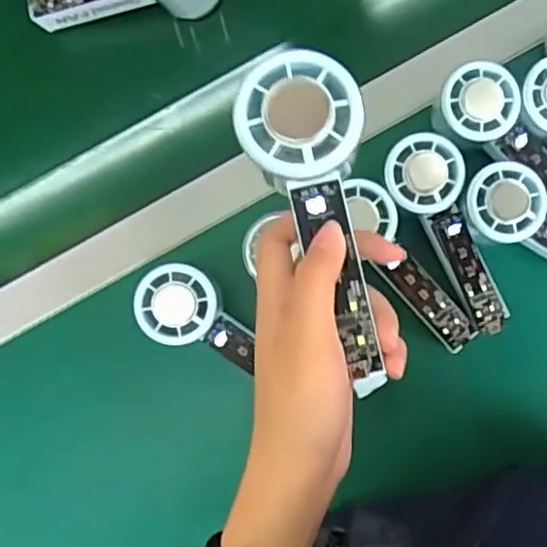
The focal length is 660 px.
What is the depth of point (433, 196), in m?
0.473
